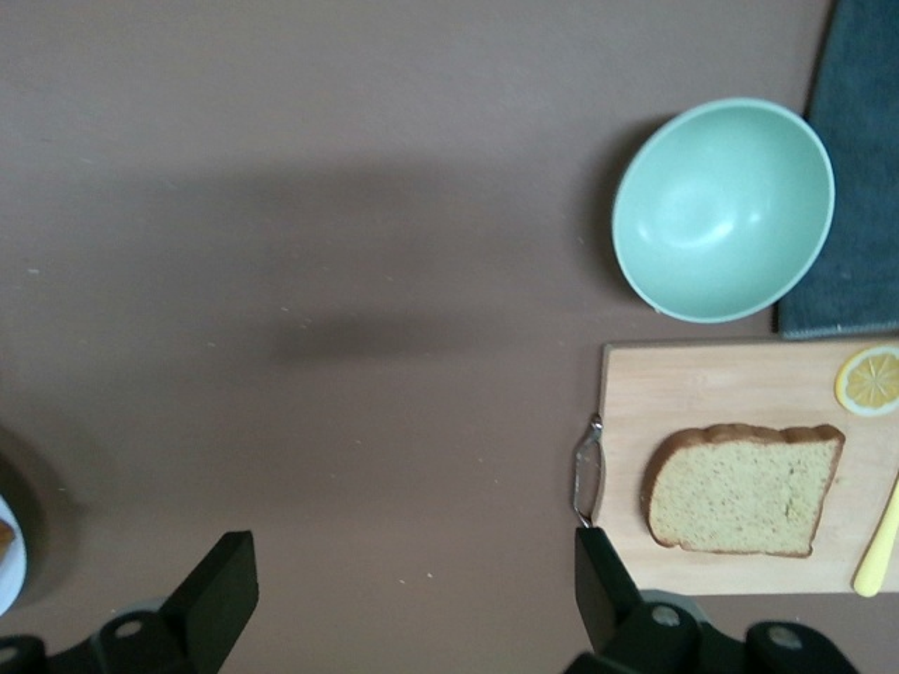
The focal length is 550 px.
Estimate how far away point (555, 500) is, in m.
0.46
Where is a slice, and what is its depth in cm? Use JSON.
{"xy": [743, 486], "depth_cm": 42.3}
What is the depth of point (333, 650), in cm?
51.8
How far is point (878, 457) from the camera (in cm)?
43.5
